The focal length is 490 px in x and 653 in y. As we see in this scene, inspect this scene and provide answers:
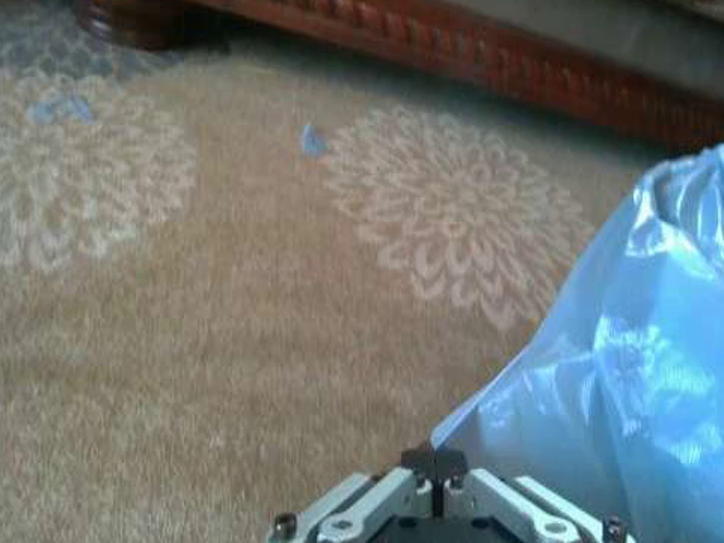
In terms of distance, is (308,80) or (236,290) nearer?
(236,290)

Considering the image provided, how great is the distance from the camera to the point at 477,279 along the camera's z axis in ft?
2.058

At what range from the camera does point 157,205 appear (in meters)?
0.583

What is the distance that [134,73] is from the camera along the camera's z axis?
76.5cm

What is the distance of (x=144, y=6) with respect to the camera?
31.43 inches

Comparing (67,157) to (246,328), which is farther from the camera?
(67,157)

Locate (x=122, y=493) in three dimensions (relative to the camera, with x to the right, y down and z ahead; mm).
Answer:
(-172, 121, 367)

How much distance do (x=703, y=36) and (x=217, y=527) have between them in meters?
0.942

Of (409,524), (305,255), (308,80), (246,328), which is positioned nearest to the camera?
(409,524)

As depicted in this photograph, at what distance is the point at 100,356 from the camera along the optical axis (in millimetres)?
439

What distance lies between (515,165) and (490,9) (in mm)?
200

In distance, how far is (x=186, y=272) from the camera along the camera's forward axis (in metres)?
0.526

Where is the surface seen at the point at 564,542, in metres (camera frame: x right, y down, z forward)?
(0.050, 0.051, 0.116)

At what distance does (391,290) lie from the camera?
0.577m

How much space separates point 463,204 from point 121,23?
57.0cm

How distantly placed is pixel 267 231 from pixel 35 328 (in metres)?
0.239

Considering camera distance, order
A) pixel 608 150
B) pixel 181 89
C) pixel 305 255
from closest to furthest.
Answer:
pixel 305 255
pixel 181 89
pixel 608 150

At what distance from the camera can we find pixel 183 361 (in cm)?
45.4

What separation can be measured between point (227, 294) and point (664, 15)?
78.2 cm

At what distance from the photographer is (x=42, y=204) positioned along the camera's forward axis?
21.42 inches

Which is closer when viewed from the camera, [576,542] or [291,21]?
[576,542]

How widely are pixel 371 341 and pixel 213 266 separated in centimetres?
18.0

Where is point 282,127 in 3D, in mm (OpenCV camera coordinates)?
(-117, -162, 761)
